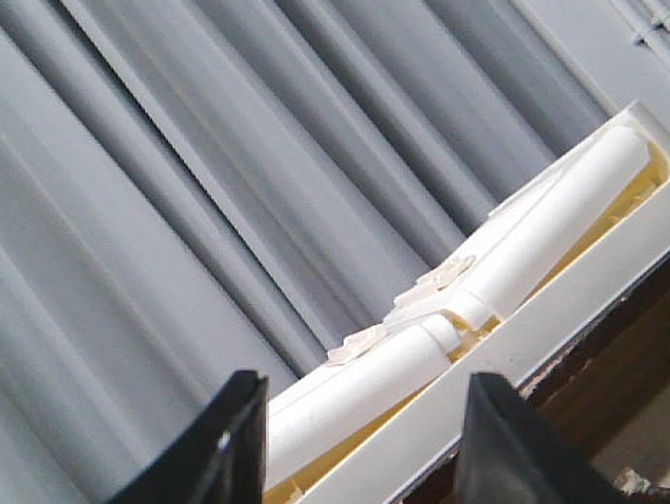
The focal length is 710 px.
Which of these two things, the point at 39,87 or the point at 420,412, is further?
the point at 39,87

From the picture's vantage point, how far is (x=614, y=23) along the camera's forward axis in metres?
1.194

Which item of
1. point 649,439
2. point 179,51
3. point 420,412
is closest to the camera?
point 420,412

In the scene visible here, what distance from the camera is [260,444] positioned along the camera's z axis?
107 millimetres

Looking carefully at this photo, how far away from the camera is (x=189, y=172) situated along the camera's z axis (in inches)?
35.80

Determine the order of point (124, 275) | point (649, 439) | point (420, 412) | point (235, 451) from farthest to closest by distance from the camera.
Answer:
point (124, 275)
point (649, 439)
point (420, 412)
point (235, 451)

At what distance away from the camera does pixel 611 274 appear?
34.3 centimetres

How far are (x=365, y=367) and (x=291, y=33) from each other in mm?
726

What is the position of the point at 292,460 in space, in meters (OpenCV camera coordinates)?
(-0.019, 0.092, 0.321)

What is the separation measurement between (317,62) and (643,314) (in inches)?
28.12

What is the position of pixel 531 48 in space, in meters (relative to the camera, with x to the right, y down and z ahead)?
(0.321, -0.332, 1.136)

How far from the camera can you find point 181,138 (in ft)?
2.951

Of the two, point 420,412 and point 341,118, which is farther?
point 341,118

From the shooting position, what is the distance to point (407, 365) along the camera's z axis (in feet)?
1.095

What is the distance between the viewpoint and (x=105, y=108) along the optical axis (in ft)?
2.958

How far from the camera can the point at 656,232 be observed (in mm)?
349

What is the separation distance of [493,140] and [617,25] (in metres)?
0.368

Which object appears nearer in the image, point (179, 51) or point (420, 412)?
point (420, 412)

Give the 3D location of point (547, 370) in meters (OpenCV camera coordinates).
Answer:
(0.098, 0.055, 0.329)

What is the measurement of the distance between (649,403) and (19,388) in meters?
0.692

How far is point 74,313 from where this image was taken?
0.834 meters

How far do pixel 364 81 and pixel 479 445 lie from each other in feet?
3.109

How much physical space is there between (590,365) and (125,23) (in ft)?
2.737
